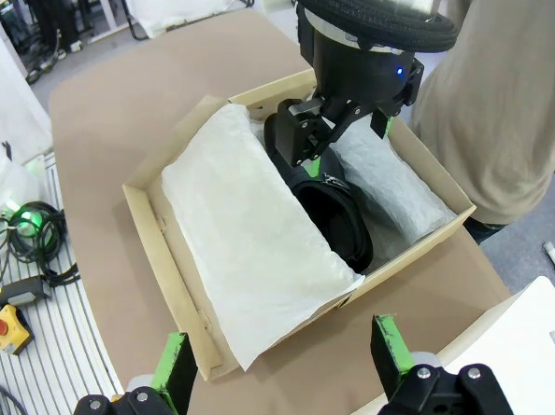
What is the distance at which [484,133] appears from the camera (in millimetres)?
508

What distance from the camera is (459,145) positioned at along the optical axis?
22.37 inches

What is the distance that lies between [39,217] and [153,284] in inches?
16.04

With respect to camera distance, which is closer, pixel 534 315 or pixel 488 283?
pixel 534 315

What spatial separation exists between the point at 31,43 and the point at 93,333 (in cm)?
325.4

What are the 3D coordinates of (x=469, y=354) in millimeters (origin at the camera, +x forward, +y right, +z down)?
(295, 204, 156)

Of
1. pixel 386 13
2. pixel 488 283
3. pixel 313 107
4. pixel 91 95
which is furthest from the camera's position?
pixel 91 95

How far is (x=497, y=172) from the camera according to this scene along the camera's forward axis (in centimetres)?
52.8

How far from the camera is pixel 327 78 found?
0.740 ft

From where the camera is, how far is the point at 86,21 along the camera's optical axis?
2.334m

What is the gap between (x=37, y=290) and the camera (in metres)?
0.560

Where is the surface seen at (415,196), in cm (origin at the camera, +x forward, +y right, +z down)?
(40.9, 17.6, -1.5)

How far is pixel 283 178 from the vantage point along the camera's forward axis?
0.427 meters

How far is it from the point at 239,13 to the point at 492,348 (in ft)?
3.119

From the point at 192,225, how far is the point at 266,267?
0.459ft

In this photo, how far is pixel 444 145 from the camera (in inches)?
23.89

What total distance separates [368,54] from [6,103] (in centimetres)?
192.6

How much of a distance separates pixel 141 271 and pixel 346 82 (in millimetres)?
415

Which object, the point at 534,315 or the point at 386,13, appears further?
the point at 534,315

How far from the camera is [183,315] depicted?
42.7cm

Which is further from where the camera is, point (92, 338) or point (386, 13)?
point (92, 338)

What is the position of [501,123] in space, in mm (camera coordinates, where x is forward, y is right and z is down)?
(469, 373, -144)

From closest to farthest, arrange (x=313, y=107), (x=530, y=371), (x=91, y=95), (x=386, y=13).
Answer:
(x=386, y=13) < (x=313, y=107) < (x=530, y=371) < (x=91, y=95)
